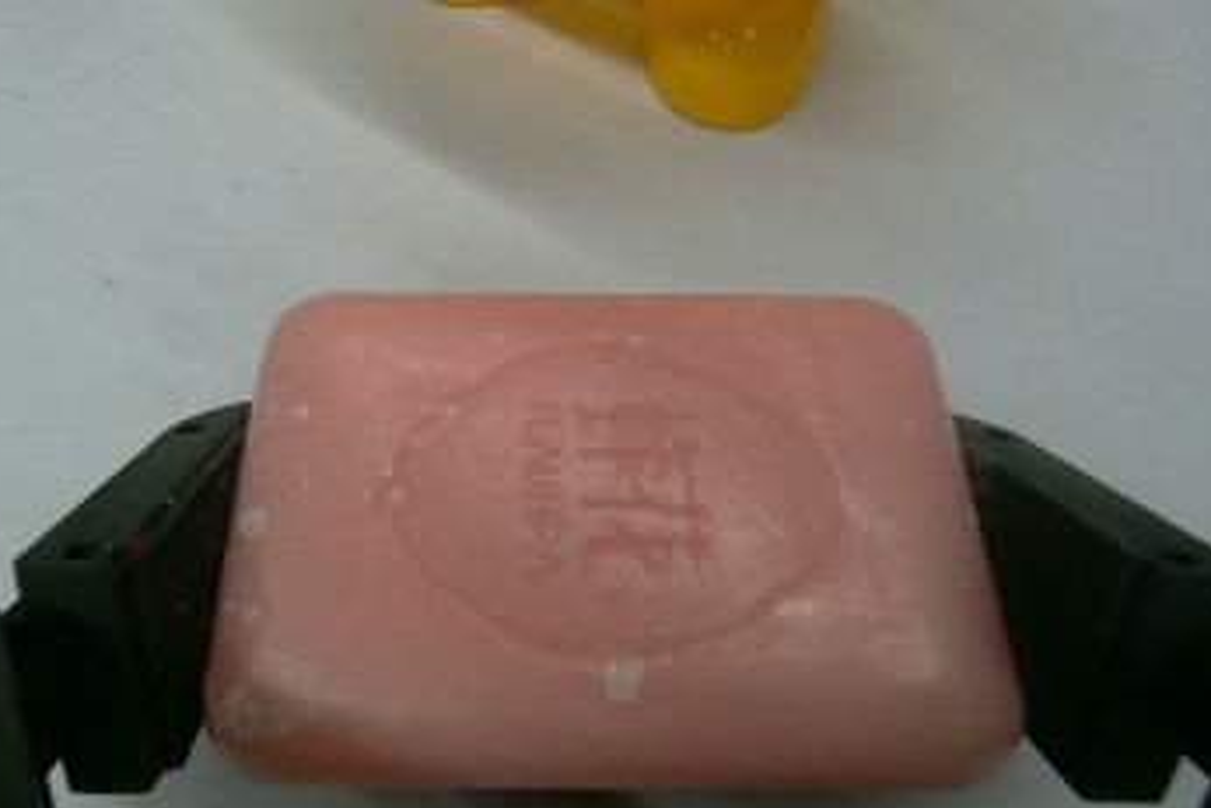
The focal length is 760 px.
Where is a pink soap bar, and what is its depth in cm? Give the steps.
Pixel: (607, 561)
Opposite edges: (234, 536), (983, 544)
Apparent size = √((983 − 234)² + (544 − 536)²) = 749 px
Real size ≈ 7.4 cm
Depth = focal length × real size / apparent size = 760 × 7.4 / 749 = 7.5 cm
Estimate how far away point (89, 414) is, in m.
0.116
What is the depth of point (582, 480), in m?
0.074
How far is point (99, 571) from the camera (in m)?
0.063
